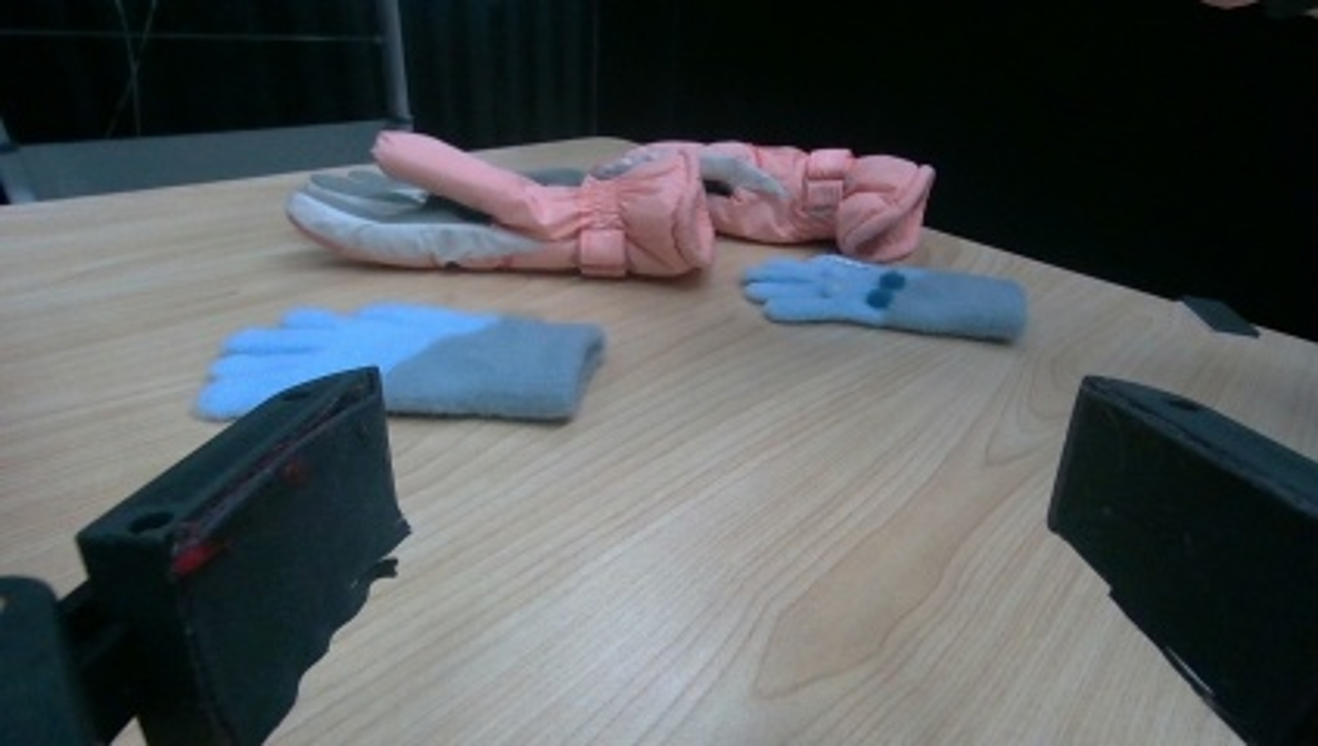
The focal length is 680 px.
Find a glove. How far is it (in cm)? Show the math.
Pixel: (467, 365)
Endpoints: (216, 362), (598, 362)
Size in pixels = 598 - 216 = 382 px
Real size ~ 13.9 cm
Depth = focal length * real size / size in pixels = 680 * 13.9 / 382 = 24.7 cm
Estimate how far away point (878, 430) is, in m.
0.241
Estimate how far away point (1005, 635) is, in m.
0.165
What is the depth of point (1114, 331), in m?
0.335
